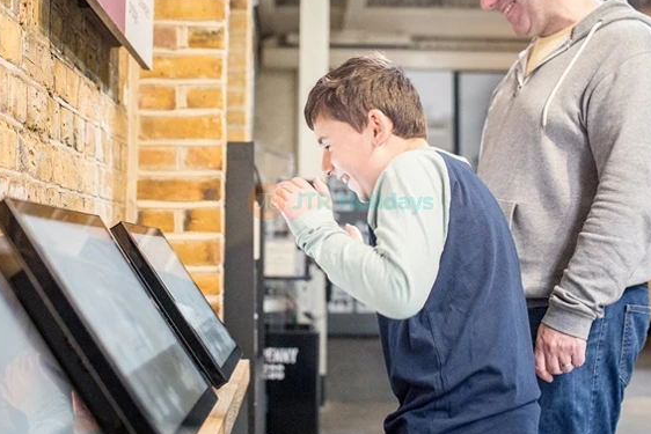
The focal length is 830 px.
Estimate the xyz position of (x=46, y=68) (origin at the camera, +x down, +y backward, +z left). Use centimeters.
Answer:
(-23, -131, 44)

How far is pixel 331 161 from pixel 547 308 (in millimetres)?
514

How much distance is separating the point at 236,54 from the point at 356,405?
2.32m

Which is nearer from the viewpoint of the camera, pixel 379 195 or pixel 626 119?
pixel 379 195

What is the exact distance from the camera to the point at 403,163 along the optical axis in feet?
4.03

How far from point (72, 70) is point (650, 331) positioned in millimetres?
9133

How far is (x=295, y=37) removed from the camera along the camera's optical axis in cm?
930

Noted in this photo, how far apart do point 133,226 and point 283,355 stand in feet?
7.13

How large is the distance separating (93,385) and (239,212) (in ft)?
5.50

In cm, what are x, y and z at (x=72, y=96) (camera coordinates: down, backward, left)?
(-22, -149, 45)

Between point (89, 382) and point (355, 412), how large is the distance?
4303 mm

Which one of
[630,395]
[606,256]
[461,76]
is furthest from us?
[461,76]

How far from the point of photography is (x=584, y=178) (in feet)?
5.29

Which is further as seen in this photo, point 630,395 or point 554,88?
point 630,395

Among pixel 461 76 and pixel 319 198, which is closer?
pixel 319 198

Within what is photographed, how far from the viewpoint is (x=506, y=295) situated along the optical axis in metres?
1.27

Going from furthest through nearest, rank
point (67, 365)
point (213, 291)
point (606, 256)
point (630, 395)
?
point (630, 395), point (213, 291), point (606, 256), point (67, 365)

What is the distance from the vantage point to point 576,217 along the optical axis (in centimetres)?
159

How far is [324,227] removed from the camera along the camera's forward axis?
1.28 metres

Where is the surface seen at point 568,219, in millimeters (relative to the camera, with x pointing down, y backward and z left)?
(4, -1592, -468)

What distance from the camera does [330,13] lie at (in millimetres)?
9085

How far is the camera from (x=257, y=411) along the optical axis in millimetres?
2755

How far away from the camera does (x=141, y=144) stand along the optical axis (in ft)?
7.13
